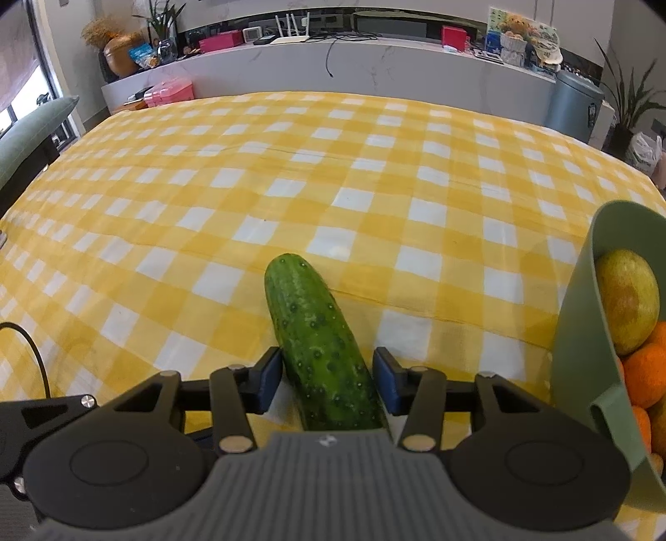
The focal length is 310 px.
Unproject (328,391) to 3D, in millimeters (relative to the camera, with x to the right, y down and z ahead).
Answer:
(0, 40, 107)

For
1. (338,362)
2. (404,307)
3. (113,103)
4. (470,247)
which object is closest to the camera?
(338,362)

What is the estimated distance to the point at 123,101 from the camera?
1653 mm

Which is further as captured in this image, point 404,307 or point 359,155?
point 359,155

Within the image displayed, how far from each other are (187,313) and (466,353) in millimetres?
172

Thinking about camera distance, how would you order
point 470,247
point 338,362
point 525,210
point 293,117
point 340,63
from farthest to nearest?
point 340,63
point 293,117
point 525,210
point 470,247
point 338,362

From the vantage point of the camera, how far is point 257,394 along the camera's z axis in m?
0.093

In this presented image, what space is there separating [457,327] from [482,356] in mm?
23

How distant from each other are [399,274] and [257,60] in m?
1.666

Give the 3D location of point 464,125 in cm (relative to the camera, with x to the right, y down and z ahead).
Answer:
(17.3, -19.7, 33.3)

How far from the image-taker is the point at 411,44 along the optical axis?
45.49 inches

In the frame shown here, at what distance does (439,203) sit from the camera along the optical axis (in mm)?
236

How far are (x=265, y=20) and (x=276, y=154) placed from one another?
1728 millimetres

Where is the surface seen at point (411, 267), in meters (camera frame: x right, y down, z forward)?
(0.054, -0.008, 0.198)

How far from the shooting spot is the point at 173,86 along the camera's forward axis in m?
1.417

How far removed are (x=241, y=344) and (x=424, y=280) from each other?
0.388ft

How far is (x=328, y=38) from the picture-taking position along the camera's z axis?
122.6 centimetres

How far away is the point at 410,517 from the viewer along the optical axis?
4.0 centimetres

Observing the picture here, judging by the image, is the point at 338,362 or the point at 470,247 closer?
the point at 338,362

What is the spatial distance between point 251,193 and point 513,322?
0.227m

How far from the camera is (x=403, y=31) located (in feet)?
4.045

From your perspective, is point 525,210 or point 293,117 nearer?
point 525,210

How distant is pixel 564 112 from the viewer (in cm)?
90.6
